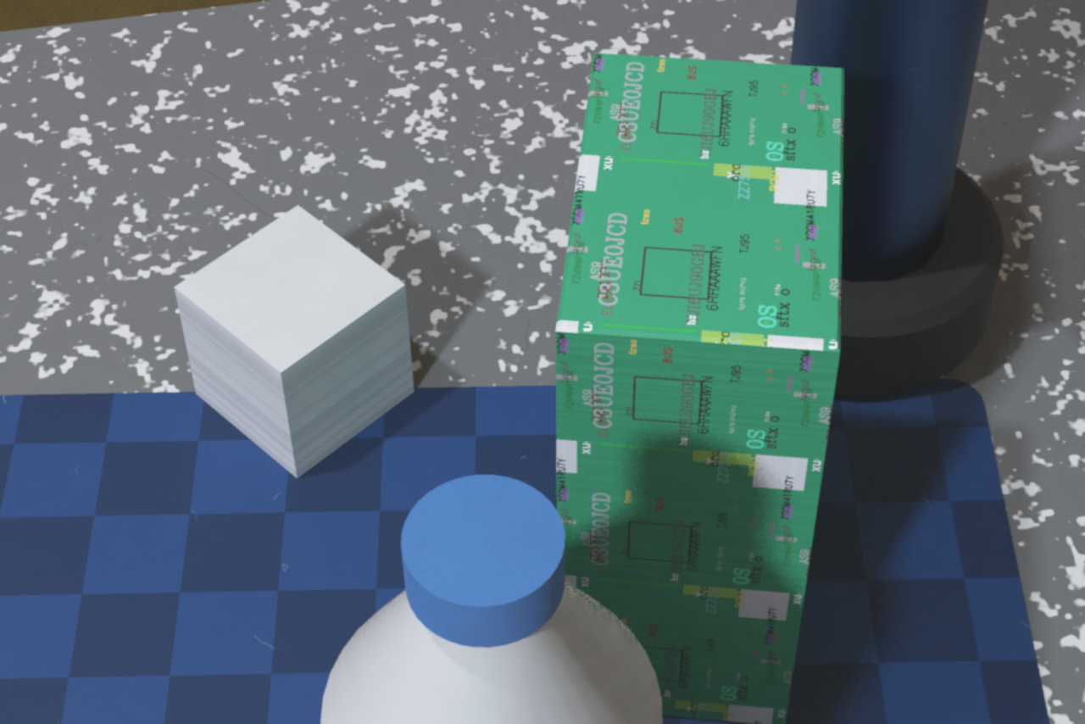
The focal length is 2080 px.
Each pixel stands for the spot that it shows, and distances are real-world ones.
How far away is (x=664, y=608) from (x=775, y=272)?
10.8 centimetres

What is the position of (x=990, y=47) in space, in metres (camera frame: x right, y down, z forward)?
(0.165, -0.116, 0.767)

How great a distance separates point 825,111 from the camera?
51.0cm

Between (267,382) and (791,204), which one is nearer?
(791,204)

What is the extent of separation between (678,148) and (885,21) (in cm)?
9.6

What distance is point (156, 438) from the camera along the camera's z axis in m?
0.646

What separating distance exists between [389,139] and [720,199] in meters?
0.268

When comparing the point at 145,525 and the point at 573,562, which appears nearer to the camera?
the point at 573,562

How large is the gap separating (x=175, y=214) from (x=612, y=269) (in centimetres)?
27.8

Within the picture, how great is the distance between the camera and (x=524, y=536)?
0.381m

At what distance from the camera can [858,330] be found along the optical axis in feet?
2.067

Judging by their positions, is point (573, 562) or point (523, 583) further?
point (573, 562)

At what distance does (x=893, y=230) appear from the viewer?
2.045ft

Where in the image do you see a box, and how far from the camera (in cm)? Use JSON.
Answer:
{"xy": [701, 364], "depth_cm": 46.7}

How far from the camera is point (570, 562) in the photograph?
20.80 inches

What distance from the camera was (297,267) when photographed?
627mm

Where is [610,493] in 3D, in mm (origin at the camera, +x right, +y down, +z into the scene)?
(17, 32, 505)

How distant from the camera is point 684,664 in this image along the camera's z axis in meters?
0.557
